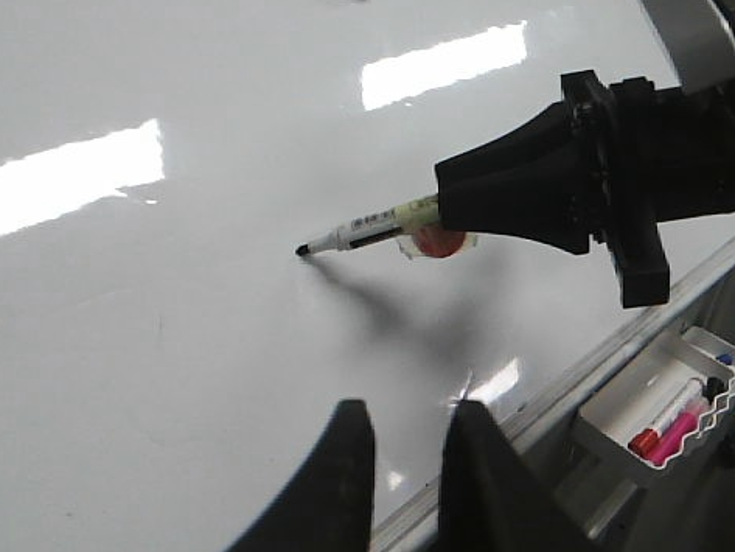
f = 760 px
What is the depth value of pixel (463, 526)? No need to be exact.
94 millimetres
camera to pixel (333, 157) distance pls
No need to be exact.
437 millimetres
For this image, determine the depth of pixel (129, 283). No need to be exact.
339 millimetres
